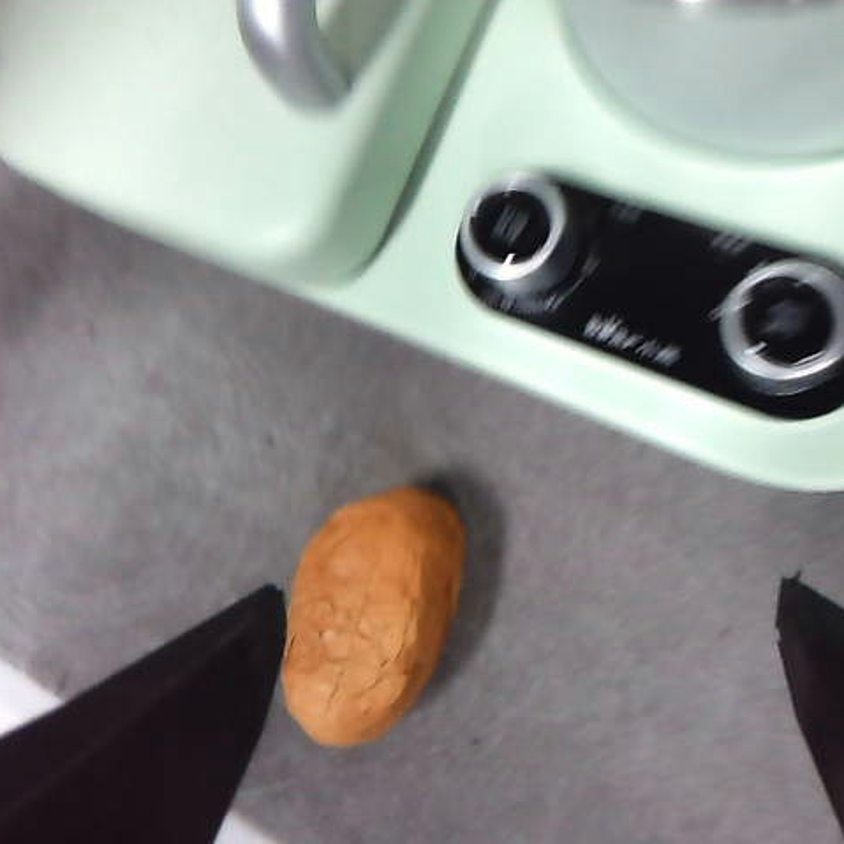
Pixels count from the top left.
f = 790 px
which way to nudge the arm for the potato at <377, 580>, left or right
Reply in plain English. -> That's left.
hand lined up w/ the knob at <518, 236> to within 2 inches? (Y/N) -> Y.
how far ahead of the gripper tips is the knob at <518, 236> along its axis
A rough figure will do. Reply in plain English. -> Still 5 inches.
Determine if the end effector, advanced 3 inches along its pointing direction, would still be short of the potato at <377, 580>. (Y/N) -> Y.
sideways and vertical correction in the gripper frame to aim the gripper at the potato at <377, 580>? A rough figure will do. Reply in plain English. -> Move the gripper 2 inches to the left and 3 inches down.
